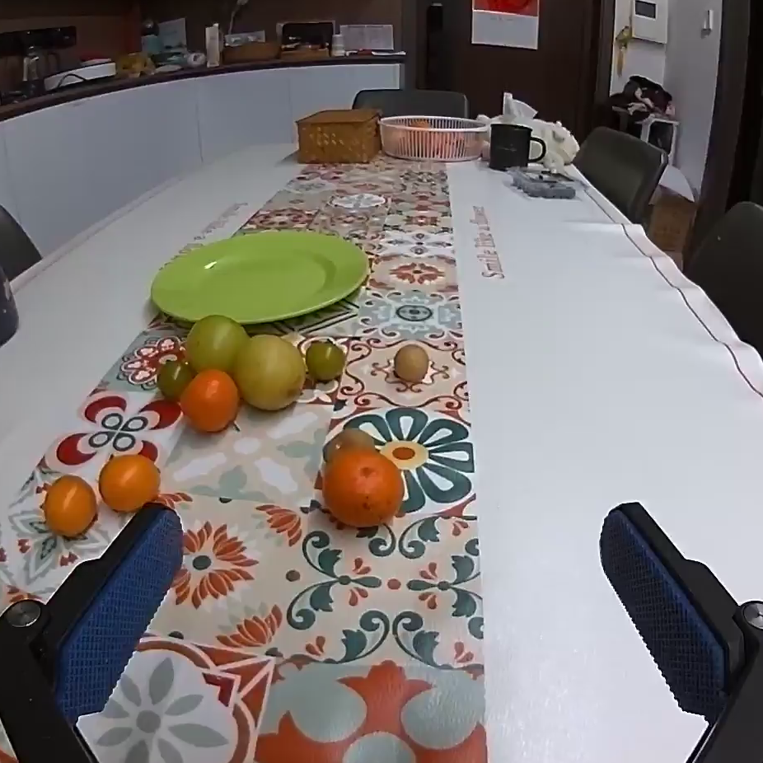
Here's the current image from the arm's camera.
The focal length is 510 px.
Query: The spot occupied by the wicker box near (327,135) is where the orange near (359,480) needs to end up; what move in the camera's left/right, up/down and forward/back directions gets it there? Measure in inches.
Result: Left by 5 inches, then up by 21 inches, then forward by 30 inches.
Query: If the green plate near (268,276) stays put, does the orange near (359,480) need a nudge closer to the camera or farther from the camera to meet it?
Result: Farther.
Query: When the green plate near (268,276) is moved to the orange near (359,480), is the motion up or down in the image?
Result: Down.
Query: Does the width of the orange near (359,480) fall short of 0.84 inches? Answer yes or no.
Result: No.
